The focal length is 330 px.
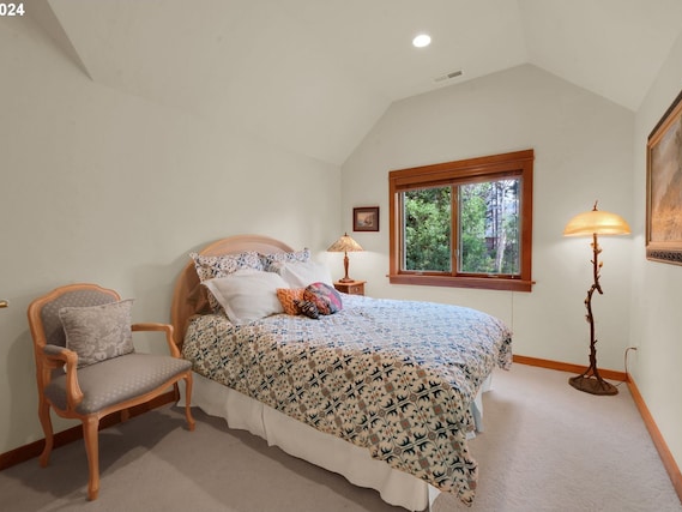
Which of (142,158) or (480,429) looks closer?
(480,429)

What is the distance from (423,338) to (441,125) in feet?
9.35

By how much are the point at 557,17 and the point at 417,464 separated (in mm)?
2976

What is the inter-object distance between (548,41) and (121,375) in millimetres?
3877

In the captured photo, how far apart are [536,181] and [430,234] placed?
1286 millimetres

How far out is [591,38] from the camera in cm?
221

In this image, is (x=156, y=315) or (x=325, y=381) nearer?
(x=325, y=381)

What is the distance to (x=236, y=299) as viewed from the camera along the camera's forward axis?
2.51 metres

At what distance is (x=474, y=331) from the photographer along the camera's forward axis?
84.0 inches

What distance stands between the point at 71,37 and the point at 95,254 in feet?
4.52

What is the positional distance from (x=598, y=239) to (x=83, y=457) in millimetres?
4315

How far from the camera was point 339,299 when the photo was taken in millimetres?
2838

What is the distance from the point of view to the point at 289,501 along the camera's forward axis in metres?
1.64

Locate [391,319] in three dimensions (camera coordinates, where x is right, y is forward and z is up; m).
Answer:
(0.37, 2.41, -0.47)

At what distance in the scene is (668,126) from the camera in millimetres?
1789

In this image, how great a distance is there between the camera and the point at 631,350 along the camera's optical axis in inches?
109

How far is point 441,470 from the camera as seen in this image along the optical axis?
4.46 ft

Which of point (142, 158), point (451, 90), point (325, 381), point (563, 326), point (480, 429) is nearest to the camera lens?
point (325, 381)

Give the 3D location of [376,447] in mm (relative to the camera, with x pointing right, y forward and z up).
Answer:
(168, 1518, -887)

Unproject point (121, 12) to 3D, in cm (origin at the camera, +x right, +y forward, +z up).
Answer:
(-138, 214, 154)

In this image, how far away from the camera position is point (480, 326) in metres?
2.24

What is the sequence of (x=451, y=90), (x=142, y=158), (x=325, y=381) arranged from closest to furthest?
1. (x=325, y=381)
2. (x=142, y=158)
3. (x=451, y=90)

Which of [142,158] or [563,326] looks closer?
[142,158]
